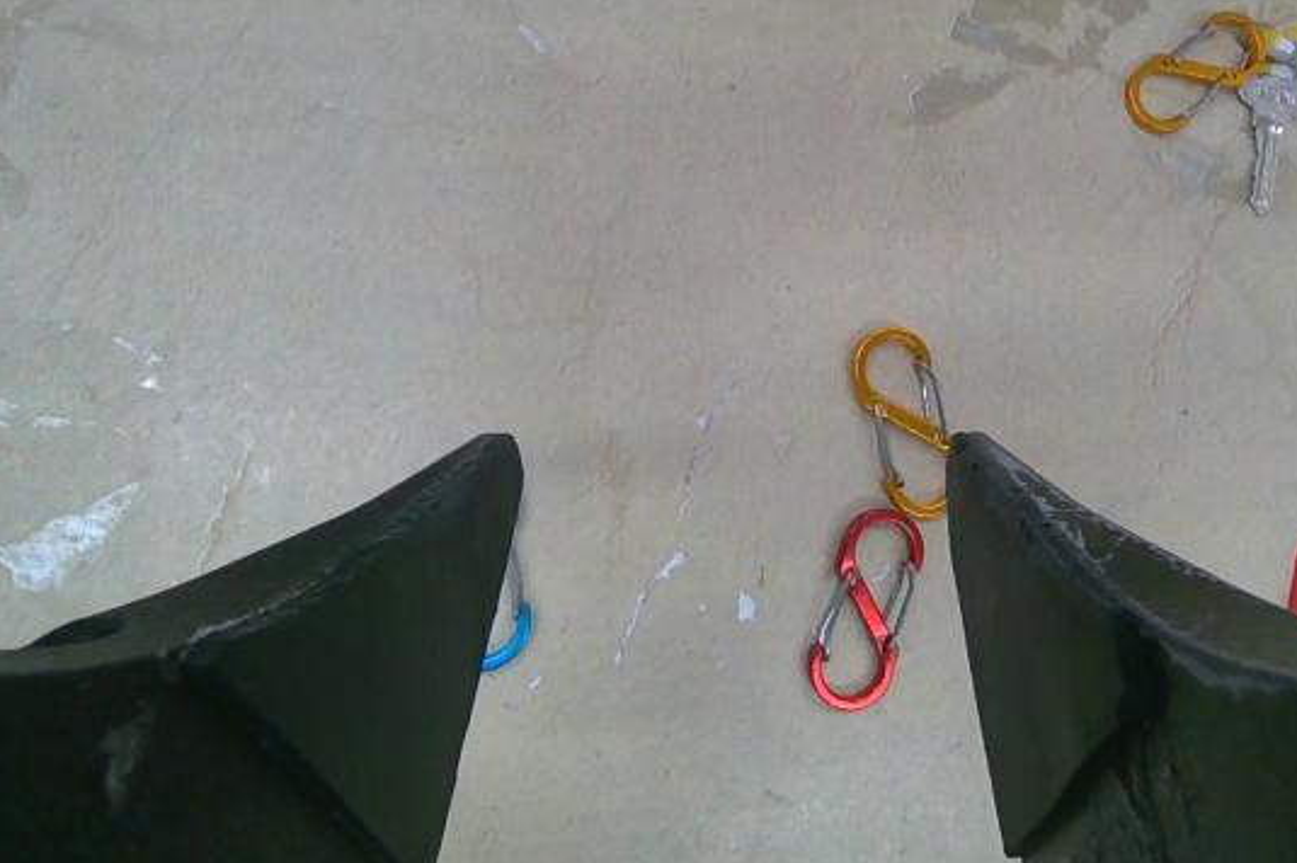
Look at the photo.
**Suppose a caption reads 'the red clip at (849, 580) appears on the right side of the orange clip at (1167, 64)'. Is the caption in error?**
yes

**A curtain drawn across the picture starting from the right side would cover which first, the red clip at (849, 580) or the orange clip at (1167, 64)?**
the orange clip

